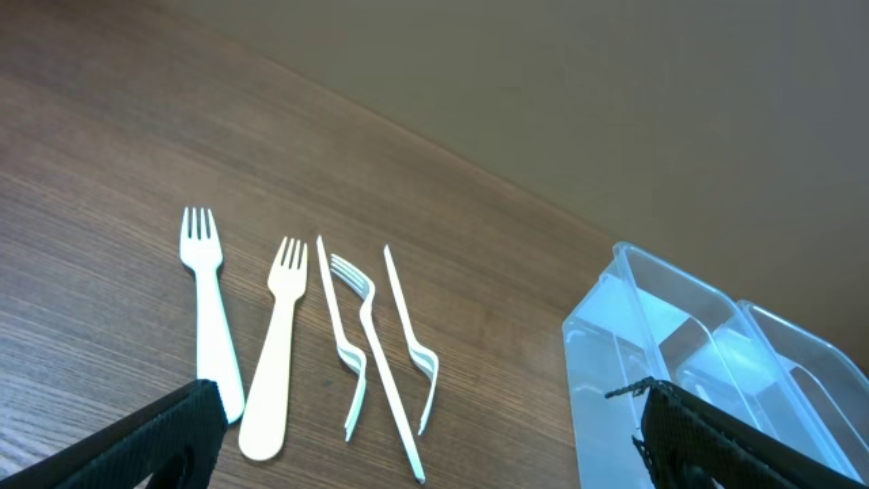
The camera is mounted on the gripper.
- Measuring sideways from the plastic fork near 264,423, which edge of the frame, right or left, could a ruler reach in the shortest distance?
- left
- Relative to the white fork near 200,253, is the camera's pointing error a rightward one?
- yes
